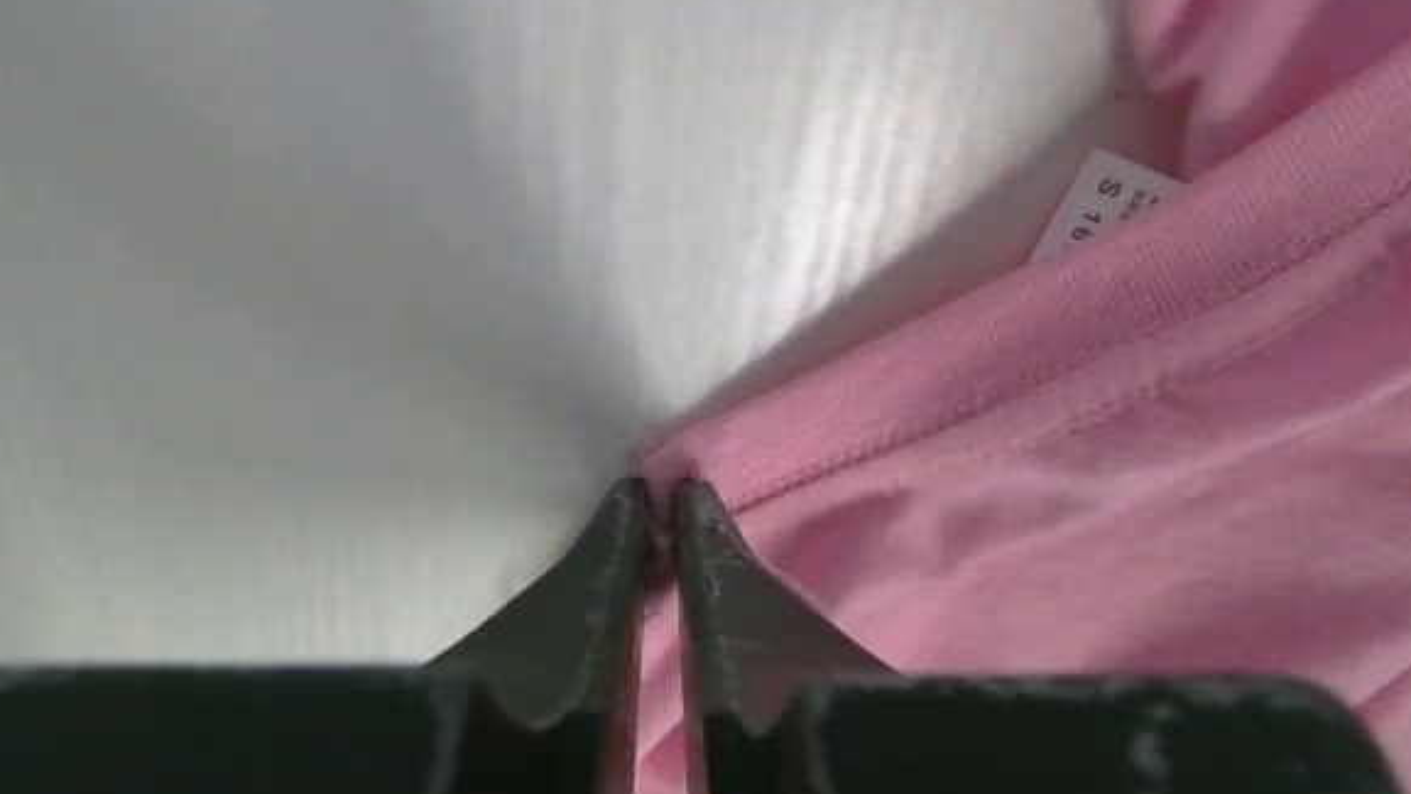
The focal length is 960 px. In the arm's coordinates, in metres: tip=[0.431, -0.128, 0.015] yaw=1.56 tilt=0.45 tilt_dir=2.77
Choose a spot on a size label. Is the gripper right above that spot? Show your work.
Size label: pixel (1093, 209)
Going straight down, the gripper lands at: (658, 494)
Error right in the image ≈ 0.062 m
Error up in the image ≈ 0.045 m
Image right, in the arm's axes = (cos(yaw), sin(yaw)) = (cos(1.56), sin(1.56)) = (0.011, 1.000)
Image up, in the arm's axes = (-sin(yaw), cos(yaw)) = (-1.000, 0.011)
Move = error right · image right + error up · image up = 0.062 · (0.011, 1.000) + 0.045 · (-1.000, 0.011) = (-0.044, 0.062) m
Goal = tip + move = (0.431, -0.128) + (-0.044, 0.062) = (0.387, -0.066) m
Length of the move = √((-0.044)² + 0.062²) = 0.076 m
Lined up (within 0.02 m)? 0.076 ≥ 0.02, so no
